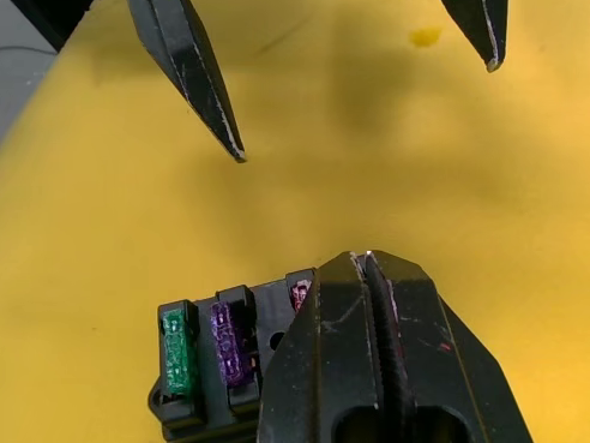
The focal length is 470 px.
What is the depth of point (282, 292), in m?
0.12
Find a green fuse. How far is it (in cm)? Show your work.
Position in the image: (181, 366)
Edges: (178, 310), (182, 395)
Apparent size = √((182 - 178)² + (395 - 310)²) = 85 px
Real size ≈ 2.1 cm
Distance from the camera = focal length · real size / apparent size = 470 · 2.1 / 85 = 11.6 cm
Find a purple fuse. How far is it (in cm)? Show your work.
Position in the image: (234, 364)
Edges: (217, 302), (240, 385)
Apparent size = √((240 - 217)² + (385 - 302)²) = 86 px
Real size ≈ 2.1 cm
Distance from the camera = focal length · real size / apparent size = 470 · 2.1 / 86 = 11.5 cm
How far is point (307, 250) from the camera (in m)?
0.16
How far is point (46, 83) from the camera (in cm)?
23.9
